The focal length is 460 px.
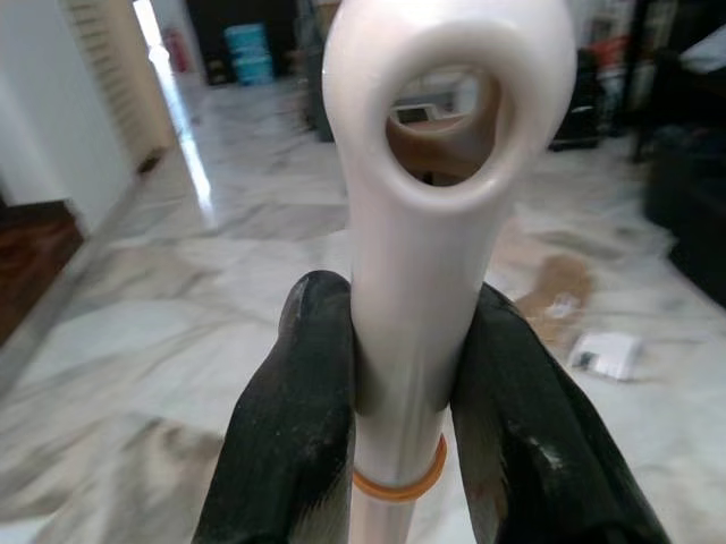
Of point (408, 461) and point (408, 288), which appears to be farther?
point (408, 461)

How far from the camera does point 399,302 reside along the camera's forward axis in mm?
69

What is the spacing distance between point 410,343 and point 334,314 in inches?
0.55

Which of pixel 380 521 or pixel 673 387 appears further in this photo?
pixel 673 387

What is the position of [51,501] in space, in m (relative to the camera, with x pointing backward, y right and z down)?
(-0.896, -0.616, 0.450)

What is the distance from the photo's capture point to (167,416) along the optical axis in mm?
1027

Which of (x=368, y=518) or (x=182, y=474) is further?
(x=182, y=474)

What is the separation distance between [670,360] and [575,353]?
20.0cm

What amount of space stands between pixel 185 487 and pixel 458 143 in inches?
39.65

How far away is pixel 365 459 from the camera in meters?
0.097

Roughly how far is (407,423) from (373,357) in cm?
1.9

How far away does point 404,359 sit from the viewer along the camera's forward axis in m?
0.076

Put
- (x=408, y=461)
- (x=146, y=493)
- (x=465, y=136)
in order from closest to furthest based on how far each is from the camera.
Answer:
(x=465, y=136) → (x=408, y=461) → (x=146, y=493)

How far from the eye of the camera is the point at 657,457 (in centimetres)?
85.2

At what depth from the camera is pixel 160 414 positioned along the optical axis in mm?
1035

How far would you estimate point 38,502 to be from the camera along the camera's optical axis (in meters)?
0.896

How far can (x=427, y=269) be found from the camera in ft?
0.214

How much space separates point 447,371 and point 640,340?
116.9cm

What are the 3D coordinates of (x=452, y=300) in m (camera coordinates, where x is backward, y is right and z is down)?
(-0.070, 0.012, 0.005)

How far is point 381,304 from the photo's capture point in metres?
0.070

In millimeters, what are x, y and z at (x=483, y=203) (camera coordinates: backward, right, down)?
(-62, 15, -9)

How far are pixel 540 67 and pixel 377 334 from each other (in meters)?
0.047

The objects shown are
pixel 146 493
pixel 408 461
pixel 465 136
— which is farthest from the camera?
pixel 146 493
